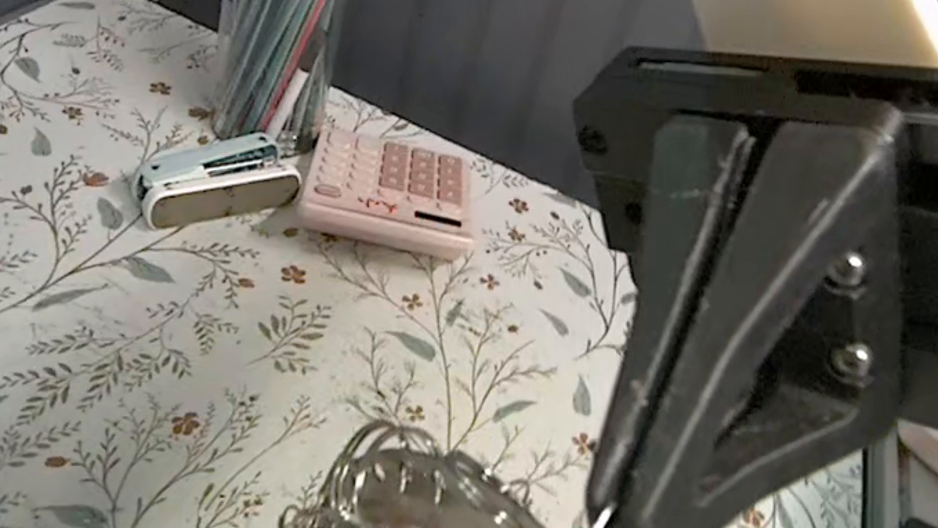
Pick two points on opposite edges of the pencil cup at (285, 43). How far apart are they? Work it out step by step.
Physical size ≈ 8.0 cm
Edge pixels: (218, 31), (331, 52)
Size in pixels = sqrt((331 - 218)^2 + (52 - 31)^2) = 115 px
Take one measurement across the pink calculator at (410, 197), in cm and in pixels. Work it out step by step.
Physical size ≈ 11.5 cm
Edge pixels: (308, 174), (467, 211)
Size in pixels = sqrt((467 - 308)^2 + (211 - 174)^2) = 163 px
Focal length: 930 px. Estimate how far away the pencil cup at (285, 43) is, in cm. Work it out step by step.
Distance from the camera = focal length * physical size / size in pixels = 930 * 8.0 / 115 = 64.7 cm
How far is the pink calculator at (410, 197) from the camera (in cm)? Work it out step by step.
Distance from the camera = focal length * physical size / size in pixels = 930 * 11.5 / 163 = 65.6 cm
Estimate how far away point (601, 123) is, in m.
0.214
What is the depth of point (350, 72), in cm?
85.2
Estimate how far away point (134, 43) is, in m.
0.766
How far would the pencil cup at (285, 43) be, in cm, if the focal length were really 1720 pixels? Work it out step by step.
Distance from the camera = focal length * physical size / size in pixels = 1720 * 8.0 / 115 = 119.7 cm
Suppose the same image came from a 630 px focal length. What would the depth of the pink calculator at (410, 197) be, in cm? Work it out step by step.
Distance from the camera = focal length * physical size / size in pixels = 630 * 11.5 / 163 = 44.4 cm
